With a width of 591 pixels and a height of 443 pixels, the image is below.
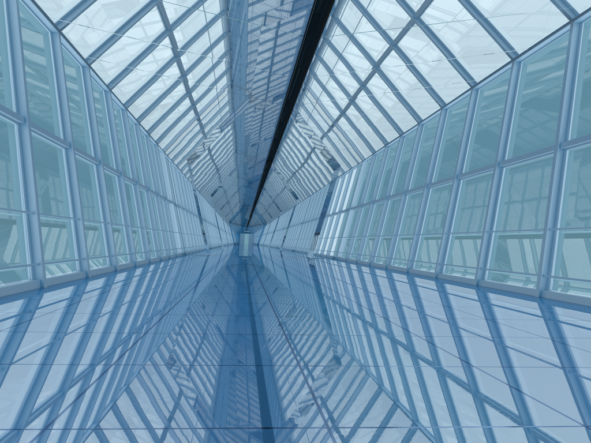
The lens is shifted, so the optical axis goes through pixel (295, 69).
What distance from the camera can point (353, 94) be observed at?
36.1 feet

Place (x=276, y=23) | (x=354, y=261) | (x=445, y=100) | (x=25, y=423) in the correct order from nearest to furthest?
(x=25, y=423) < (x=276, y=23) < (x=445, y=100) < (x=354, y=261)

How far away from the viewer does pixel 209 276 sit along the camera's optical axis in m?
9.23

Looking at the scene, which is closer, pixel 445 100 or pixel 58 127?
pixel 445 100

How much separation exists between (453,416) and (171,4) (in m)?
6.34

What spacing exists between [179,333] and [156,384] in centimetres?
136

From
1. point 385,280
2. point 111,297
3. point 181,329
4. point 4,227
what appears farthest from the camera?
point 4,227

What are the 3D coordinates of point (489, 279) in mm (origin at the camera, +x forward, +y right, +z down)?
(29903, 11885, 12868)

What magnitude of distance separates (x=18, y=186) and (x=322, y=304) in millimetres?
26726

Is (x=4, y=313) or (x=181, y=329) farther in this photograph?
(x=4, y=313)

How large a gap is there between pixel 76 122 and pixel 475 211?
82.4ft

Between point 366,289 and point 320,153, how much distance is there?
11531 mm

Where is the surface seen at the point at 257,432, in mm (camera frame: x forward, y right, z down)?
(1748, -137, 1299)

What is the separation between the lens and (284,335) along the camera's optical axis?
359 centimetres

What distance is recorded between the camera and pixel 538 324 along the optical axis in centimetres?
445

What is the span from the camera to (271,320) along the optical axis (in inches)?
168

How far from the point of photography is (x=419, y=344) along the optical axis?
11.1 ft

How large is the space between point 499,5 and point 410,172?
365 inches

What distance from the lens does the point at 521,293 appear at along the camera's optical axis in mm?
7509

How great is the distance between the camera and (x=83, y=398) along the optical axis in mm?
2057

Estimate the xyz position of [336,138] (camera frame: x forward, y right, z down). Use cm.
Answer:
(1613, 134, 227)

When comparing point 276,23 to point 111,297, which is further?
point 276,23

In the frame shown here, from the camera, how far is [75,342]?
314 centimetres
